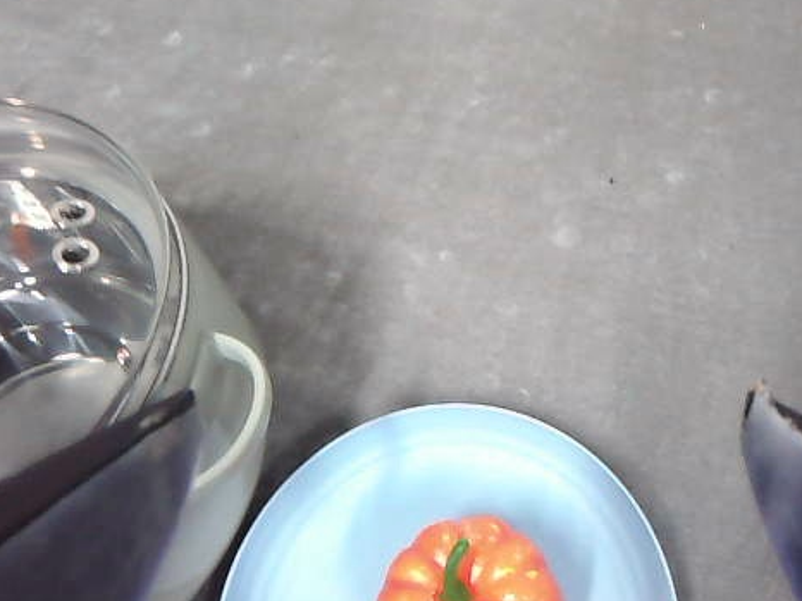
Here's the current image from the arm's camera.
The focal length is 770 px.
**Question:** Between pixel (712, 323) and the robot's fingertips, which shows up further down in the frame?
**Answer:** The robot's fingertips

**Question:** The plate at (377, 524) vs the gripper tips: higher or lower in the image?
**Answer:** Lower

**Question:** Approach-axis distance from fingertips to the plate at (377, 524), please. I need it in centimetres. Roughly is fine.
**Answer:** 19 centimeters

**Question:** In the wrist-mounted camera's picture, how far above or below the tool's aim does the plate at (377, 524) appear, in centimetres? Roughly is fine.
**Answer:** 19 centimeters down

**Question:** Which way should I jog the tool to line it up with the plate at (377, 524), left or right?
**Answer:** Left

